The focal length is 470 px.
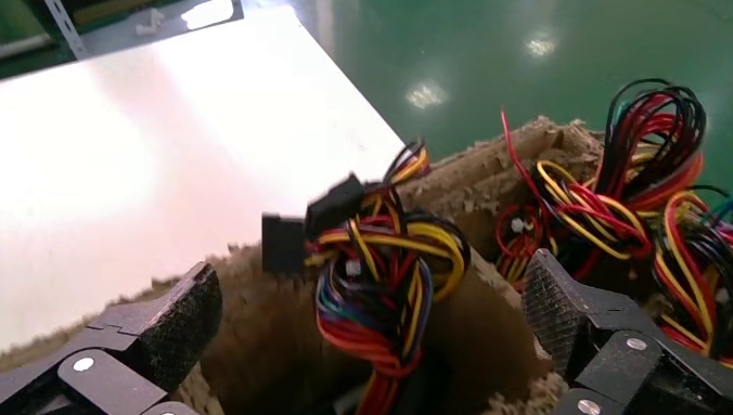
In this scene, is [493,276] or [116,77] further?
[116,77]

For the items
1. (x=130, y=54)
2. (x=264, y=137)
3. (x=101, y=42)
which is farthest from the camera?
(x=101, y=42)

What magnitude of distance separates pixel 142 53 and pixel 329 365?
0.758m

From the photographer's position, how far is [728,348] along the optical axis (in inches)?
6.80

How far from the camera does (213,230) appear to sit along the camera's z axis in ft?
1.830

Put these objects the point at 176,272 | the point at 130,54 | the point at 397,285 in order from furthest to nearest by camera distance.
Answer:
1. the point at 130,54
2. the point at 176,272
3. the point at 397,285

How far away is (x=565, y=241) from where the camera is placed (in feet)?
0.737

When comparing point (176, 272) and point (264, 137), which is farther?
point (264, 137)

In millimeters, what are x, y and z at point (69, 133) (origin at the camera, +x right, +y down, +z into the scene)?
(-440, -110, 679)

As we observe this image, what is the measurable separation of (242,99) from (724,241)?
0.665 metres

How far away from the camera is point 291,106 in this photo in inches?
27.90

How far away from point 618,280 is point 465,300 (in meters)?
0.067

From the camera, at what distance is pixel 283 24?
86.7 cm

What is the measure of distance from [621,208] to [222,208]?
475 mm

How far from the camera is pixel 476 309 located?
0.742ft

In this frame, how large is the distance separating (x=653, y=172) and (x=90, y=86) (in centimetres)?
81.9

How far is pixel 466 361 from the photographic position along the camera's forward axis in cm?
24.7

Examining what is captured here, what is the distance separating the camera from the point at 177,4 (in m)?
1.452

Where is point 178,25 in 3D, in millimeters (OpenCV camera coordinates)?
(-551, -531, 1378)

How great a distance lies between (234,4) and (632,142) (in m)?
1.421

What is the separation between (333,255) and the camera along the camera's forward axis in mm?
199

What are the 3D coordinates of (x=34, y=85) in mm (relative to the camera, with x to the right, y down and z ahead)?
(-552, -204, 759)
